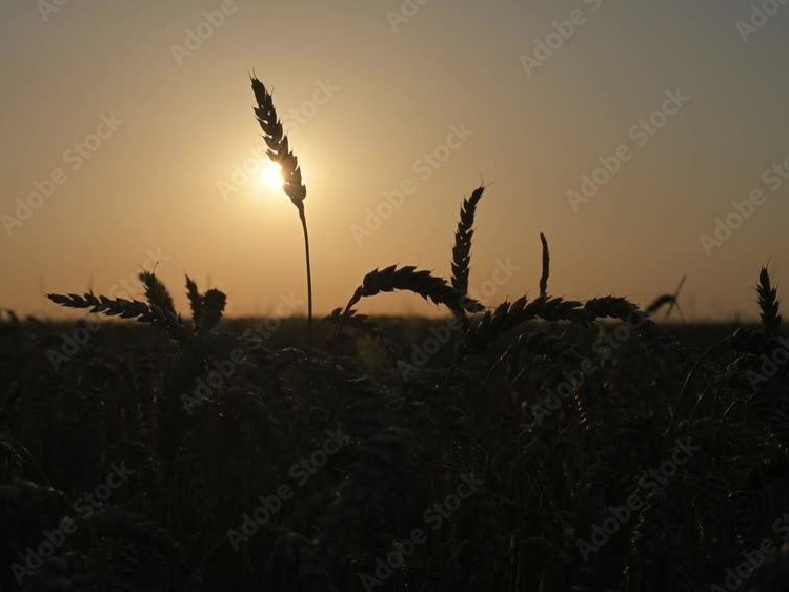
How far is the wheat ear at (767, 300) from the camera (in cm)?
327.3
